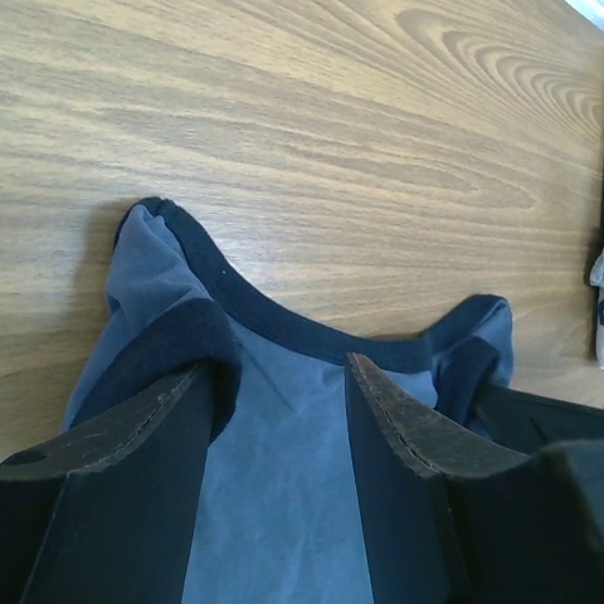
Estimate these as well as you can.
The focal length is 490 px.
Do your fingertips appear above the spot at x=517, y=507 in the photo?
Yes.

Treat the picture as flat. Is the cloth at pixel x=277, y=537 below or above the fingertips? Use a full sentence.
In the picture, the cloth at pixel x=277, y=537 is below the fingertips.

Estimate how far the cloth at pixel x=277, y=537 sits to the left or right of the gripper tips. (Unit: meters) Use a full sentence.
The lateral shift required before the jaws line up with the cloth at pixel x=277, y=537 is 0.004 m to the left.

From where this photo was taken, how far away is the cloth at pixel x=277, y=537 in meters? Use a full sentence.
The range from the camera to the cloth at pixel x=277, y=537 is 0.208 m.

